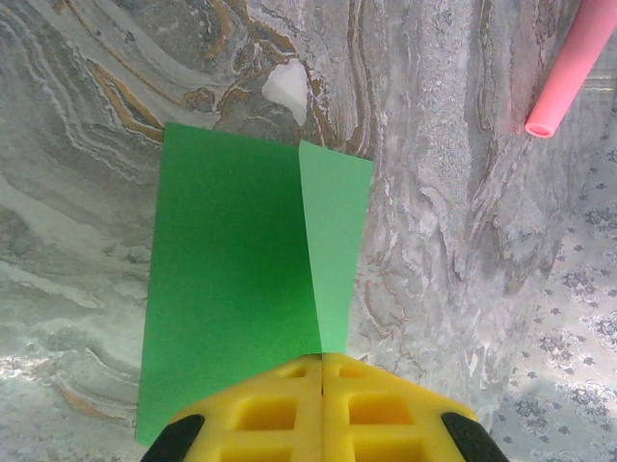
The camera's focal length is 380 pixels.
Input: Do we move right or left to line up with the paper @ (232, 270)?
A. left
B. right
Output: A
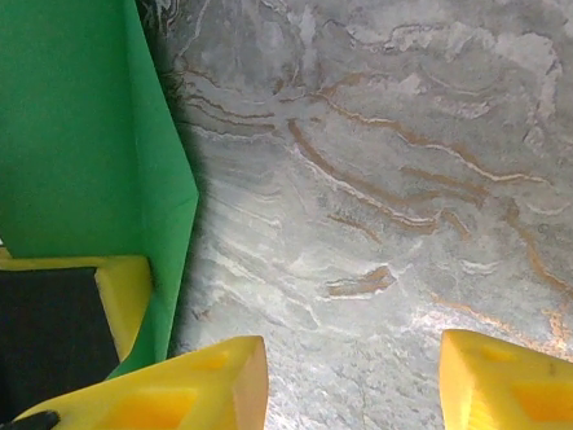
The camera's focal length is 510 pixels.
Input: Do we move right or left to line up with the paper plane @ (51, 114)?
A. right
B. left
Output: B
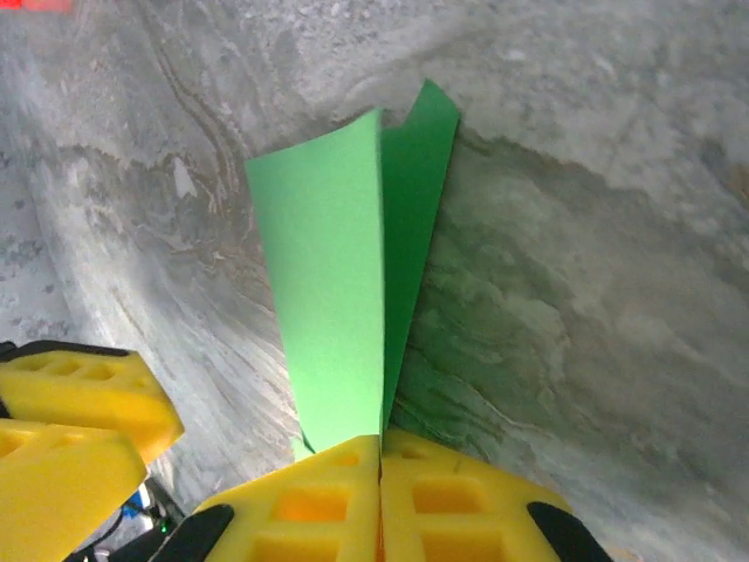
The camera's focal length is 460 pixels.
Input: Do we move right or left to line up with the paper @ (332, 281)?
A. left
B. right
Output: A
